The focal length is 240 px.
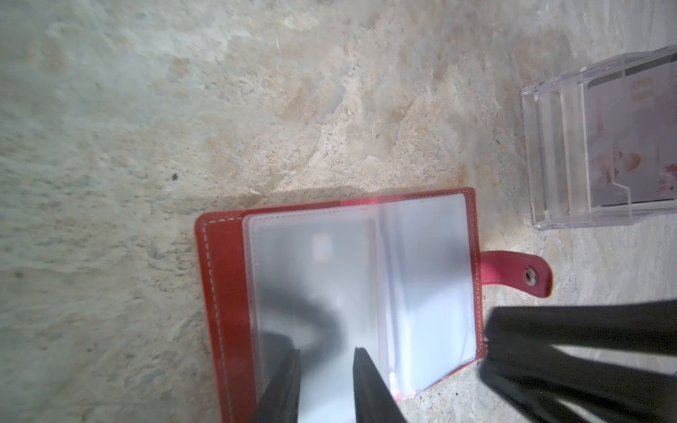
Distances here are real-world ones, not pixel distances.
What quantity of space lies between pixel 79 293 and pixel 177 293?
0.086 ft

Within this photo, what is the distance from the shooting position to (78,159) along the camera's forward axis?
72 mm

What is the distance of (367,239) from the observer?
4.53 inches

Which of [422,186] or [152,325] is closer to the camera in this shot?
[152,325]

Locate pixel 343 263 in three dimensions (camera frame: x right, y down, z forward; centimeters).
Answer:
(0.7, 1.8, 11.0)

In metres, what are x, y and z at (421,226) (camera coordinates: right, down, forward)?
(0.051, 0.002, 0.130)

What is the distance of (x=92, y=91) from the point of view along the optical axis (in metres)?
0.073

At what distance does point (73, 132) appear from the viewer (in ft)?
0.234

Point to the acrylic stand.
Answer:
[549, 154]

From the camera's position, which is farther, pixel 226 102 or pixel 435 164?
pixel 435 164

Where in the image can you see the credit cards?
[630, 146]

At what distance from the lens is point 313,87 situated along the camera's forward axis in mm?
105

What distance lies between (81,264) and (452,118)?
0.606 feet

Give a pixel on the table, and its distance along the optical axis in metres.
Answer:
(146,128), 0.079 metres

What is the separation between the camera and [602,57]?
9.60 inches

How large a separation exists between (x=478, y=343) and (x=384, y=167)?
0.126 meters

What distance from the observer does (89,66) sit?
0.073m

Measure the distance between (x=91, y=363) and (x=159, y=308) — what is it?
2.2 centimetres

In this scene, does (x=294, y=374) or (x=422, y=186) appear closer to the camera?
(x=294, y=374)

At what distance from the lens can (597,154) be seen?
18.2cm
